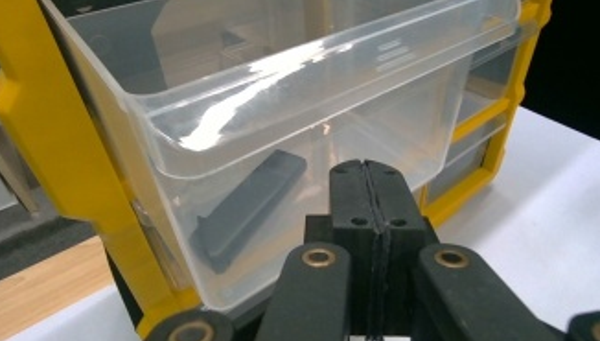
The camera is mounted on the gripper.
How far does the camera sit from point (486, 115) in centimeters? The z-distance from the camera to point (486, 115) is 38.0cm.
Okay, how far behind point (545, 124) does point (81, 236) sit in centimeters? The front-to-back separation from point (545, 124) back to point (81, 236) is 75.2cm.
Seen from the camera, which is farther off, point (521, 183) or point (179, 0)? Of point (521, 183) and point (179, 0), the more remote from the camera is point (521, 183).
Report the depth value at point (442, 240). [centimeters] The estimated depth of point (442, 240) from the camera is 41.1cm.
